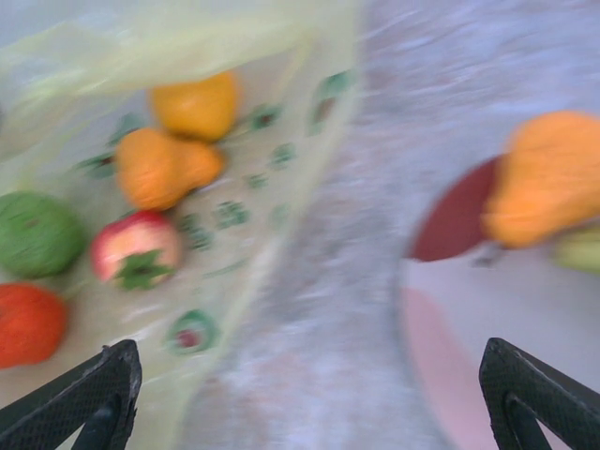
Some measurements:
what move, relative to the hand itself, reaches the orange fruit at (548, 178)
0.132 metres right, 0.008 metres up and 0.124 metres forward to reach the orange fruit at (548, 178).
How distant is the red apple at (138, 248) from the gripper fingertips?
About 0.193 metres.
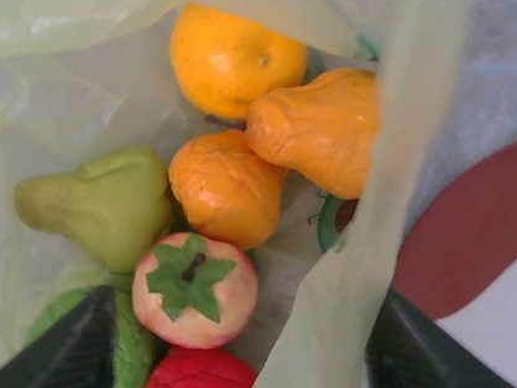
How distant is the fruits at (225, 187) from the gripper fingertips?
About 0.144 metres.
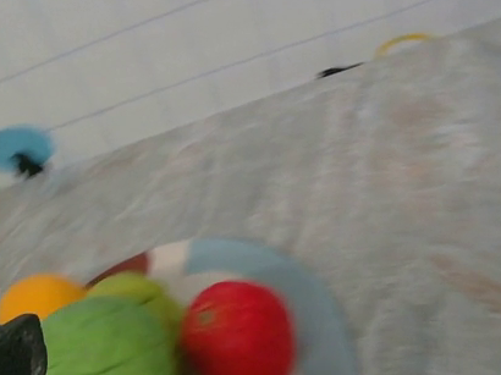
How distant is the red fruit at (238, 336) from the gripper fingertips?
About 0.157 metres.
